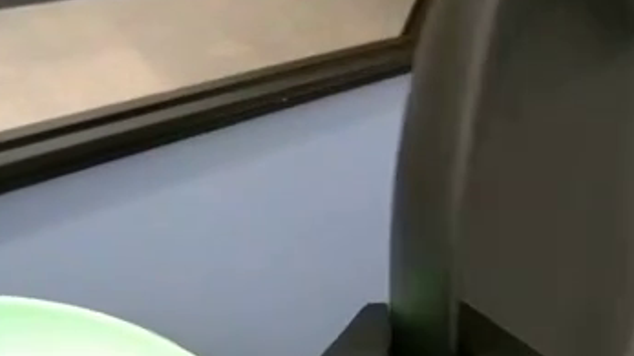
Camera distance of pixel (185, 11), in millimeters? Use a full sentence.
Pixel (185, 11) sits 1936 mm from the camera.
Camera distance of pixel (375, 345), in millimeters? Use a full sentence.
Pixel (375, 345) sits 83 mm from the camera.
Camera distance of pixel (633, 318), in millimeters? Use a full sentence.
Pixel (633, 318) sits 182 mm from the camera.
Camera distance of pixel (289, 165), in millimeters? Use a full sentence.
Pixel (289, 165) sits 348 mm from the camera.
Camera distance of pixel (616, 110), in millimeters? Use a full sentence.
Pixel (616, 110) sits 170 mm from the camera.
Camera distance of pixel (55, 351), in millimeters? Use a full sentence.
Pixel (55, 351) sits 214 mm from the camera.
